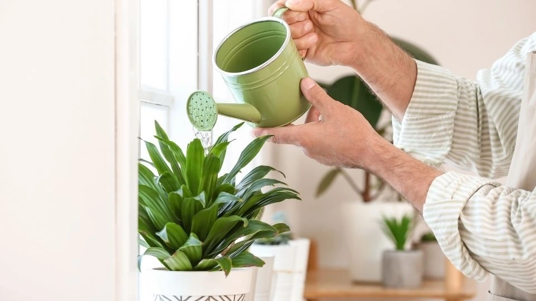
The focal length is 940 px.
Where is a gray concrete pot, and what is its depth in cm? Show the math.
Location: (402, 268)
Edges: (381, 272), (422, 265)
Span in the image = sqrt((422 - 381)^2 + (272 - 265)^2) = 42 px
True span ≈ 9.9 cm
Distance from the camera = focal length * true span / span in the image = 940 * 9.9 / 42 = 221.6 cm
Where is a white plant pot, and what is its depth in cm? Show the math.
Location: (368, 236)
Edges: (359, 281), (375, 202)
Span in the image = sqrt((375 - 359)^2 + (281 - 202)^2) = 81 px
True span ≈ 20.4 cm
Distance from the camera = focal length * true span / span in the image = 940 * 20.4 / 81 = 236.7 cm
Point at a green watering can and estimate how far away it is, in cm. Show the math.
Location: (255, 77)
Edges: (209, 130), (289, 28)
Span in the image = sqrt((289 - 209)^2 + (130 - 28)^2) = 130 px
True span ≈ 15.6 cm
Distance from the camera = focal length * true span / span in the image = 940 * 15.6 / 130 = 112.8 cm
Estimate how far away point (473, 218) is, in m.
1.154
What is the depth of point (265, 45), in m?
1.189
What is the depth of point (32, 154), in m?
0.890
